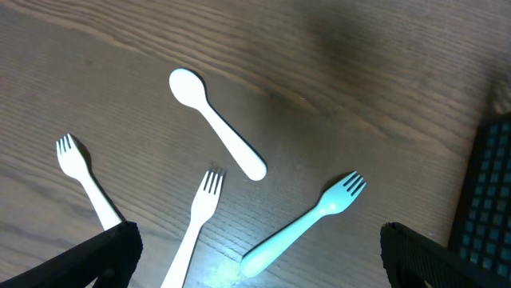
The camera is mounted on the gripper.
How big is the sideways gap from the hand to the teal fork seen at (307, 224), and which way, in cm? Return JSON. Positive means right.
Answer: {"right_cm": 5}
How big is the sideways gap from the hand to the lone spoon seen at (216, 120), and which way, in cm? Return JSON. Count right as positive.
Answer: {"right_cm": -5}
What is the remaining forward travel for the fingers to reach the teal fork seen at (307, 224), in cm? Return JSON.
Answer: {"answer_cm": 14}
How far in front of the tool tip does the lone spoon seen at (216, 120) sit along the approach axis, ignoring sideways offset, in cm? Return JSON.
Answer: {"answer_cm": 20}
